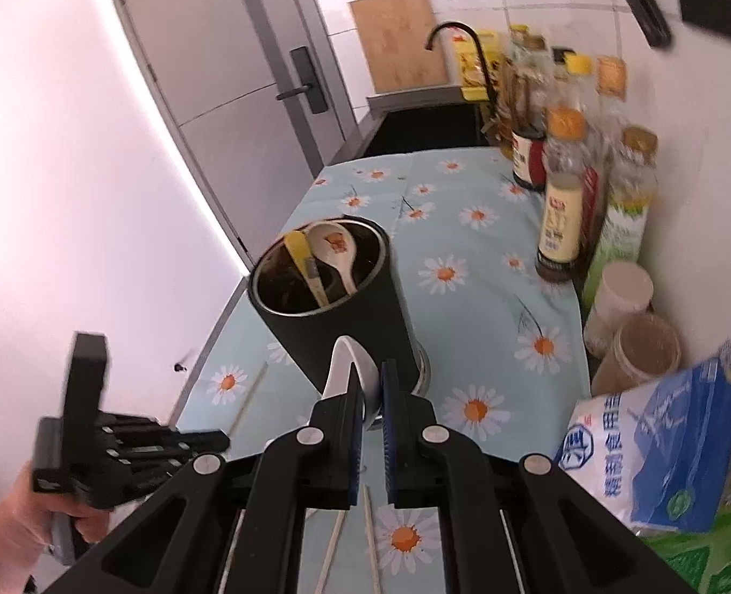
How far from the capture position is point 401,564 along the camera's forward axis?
202 mm

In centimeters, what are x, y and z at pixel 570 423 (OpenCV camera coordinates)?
(17.1, 10.7, 22.3)

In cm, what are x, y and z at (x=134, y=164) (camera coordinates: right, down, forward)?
(-107.9, -61.0, 117.0)

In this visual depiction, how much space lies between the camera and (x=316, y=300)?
0.280m

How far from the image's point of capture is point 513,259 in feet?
1.288

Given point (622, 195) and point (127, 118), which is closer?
point (622, 195)

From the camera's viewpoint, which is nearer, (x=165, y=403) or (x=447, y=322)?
(x=447, y=322)

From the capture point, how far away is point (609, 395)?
198mm

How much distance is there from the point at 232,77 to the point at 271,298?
1297 millimetres

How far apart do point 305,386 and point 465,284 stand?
221mm

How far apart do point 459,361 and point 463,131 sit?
908mm

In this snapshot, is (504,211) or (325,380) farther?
(504,211)

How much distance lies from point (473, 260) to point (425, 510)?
0.992 ft

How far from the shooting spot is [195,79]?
1.061 metres

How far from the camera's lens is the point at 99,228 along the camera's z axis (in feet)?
3.459

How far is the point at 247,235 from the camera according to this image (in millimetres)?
1725

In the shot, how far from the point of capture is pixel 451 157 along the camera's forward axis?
0.623m

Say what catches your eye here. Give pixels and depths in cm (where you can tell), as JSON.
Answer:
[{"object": "white ceramic spoon", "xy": [348, 369], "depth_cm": 11.6}, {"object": "yellow-handled utensil", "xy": [301, 251], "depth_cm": 26.1}, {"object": "blue-white bag", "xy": [664, 439]}, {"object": "holder", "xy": [341, 310], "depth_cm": 19.4}]
